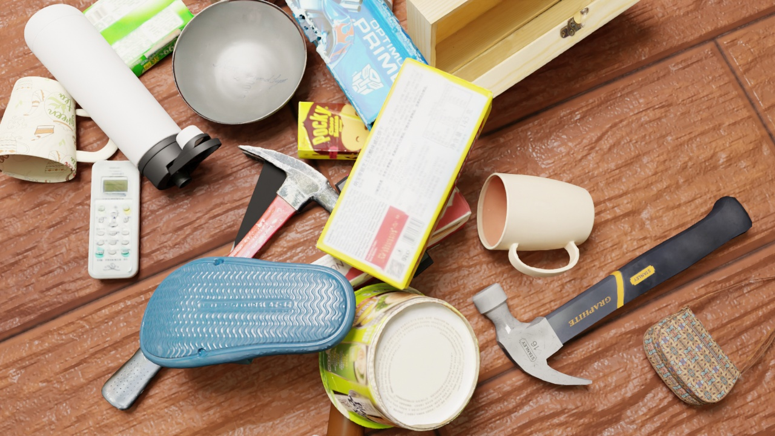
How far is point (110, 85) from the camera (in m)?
0.570
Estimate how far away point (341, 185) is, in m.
0.550
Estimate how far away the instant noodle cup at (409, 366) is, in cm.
53.7
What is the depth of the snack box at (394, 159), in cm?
52.6
